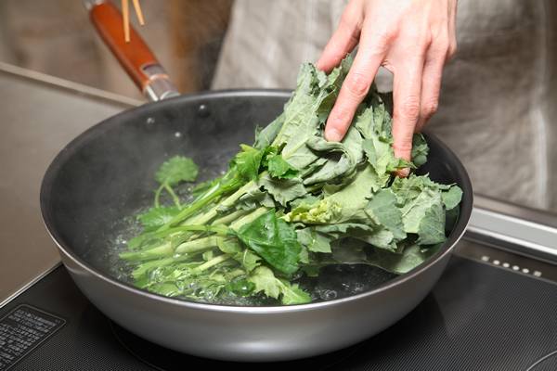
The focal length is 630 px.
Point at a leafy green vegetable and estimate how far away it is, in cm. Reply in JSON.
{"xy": [295, 207], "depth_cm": 37.3}
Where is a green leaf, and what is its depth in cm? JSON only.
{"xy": [272, 241], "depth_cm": 34.9}
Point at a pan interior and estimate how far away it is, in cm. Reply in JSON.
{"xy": [161, 135], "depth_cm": 47.8}
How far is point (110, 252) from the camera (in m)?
0.414
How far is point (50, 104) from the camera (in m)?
0.601
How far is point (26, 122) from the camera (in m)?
0.572
